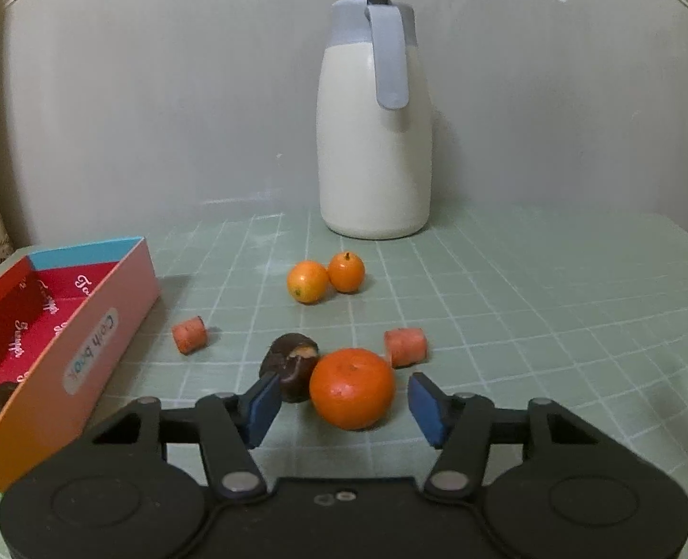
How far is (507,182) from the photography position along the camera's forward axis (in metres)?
0.497

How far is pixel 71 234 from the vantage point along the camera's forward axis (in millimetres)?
503

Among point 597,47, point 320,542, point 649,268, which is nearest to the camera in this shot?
point 320,542

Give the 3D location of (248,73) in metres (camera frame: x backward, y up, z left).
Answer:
(-0.416, 0.283, 0.131)

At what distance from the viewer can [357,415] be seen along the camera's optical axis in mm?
154

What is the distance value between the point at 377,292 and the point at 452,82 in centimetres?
34.6

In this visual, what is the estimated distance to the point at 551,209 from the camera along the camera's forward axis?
481 mm

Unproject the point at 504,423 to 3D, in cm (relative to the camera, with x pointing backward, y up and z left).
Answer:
(-8.6, -4.0, -4.5)

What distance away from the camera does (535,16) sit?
14.57 inches

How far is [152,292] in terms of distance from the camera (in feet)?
0.920

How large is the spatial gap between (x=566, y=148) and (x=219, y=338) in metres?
0.569

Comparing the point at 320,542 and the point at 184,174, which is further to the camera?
the point at 184,174

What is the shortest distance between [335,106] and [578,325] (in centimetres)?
29.4

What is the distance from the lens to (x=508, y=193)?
1.656 feet

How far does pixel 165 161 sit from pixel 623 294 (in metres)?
0.603

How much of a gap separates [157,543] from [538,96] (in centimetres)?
60.5

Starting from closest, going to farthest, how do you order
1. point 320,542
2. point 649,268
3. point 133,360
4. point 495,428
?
point 320,542 < point 495,428 < point 133,360 < point 649,268

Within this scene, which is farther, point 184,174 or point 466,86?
point 184,174

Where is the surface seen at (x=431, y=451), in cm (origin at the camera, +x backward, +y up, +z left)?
(-15.4, -8.3, -4.2)

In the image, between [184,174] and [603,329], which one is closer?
[603,329]

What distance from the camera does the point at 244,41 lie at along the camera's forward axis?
0.393 meters

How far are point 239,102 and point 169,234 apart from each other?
20.6cm

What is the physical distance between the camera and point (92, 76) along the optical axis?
38.6 centimetres
